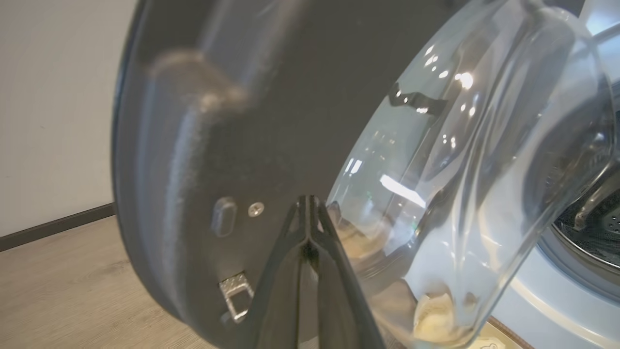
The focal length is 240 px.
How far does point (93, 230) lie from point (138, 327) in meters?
0.358

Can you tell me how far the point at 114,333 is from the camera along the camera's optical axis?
0.490m

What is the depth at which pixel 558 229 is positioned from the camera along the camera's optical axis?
34.9 centimetres

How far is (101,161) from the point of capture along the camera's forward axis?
0.722 meters

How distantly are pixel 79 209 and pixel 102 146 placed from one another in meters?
0.228

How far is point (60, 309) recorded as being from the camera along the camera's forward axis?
0.508m

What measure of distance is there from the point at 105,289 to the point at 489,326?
85.7cm

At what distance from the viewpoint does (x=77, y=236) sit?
0.663 meters

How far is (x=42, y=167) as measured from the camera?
612mm

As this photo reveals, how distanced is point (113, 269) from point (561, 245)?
95.2 cm

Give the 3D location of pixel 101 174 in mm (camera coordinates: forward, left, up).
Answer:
(741, 653, -18)

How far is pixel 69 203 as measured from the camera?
702 mm

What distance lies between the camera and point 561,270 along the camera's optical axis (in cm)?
35.9

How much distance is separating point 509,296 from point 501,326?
75mm

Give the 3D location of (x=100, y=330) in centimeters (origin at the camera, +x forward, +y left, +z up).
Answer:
(49.0, 44.7, -35.0)

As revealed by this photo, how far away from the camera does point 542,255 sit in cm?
37.5

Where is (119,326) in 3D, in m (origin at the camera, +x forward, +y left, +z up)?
(0.501, 0.409, -0.346)

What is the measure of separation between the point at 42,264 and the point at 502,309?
3.522ft
